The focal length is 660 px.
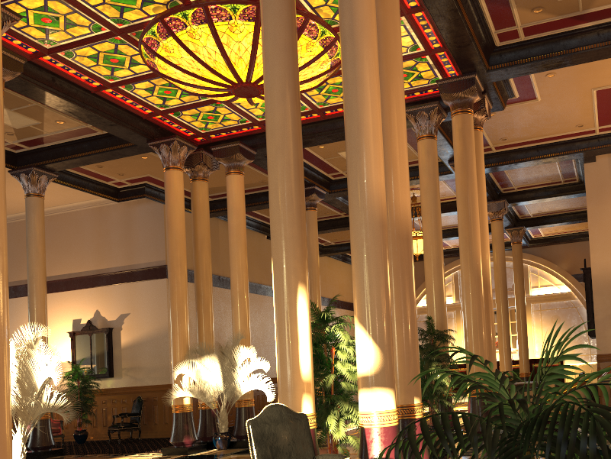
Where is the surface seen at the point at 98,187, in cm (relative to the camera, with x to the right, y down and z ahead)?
(-485, -91, 1685)

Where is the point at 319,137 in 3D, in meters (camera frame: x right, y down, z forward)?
(0.28, -1.76, 13.43)

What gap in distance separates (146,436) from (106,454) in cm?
367

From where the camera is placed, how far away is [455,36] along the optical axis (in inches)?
382

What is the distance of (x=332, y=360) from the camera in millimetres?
6769

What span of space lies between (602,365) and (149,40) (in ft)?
37.9

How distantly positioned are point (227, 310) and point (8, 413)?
1646 cm

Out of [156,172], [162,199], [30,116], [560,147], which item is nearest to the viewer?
[30,116]

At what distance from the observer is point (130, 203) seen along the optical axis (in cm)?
1823

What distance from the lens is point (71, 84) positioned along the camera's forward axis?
11.6 m

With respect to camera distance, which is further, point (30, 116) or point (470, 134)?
point (30, 116)

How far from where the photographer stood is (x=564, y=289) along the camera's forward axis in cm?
2555

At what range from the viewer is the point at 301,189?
662cm

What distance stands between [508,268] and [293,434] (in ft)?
77.4

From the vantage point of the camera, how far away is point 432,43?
10494 mm

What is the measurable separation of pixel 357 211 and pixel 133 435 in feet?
42.7

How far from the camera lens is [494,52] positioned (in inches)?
421

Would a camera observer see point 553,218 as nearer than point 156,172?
No

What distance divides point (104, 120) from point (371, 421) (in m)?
8.52

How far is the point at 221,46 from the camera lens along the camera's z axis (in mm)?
9675

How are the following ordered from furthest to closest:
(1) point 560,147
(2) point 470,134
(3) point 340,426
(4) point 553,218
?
(4) point 553,218 > (1) point 560,147 > (2) point 470,134 > (3) point 340,426

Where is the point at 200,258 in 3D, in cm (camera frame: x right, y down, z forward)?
(-206, 61, 1364)

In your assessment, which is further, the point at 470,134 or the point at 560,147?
the point at 560,147
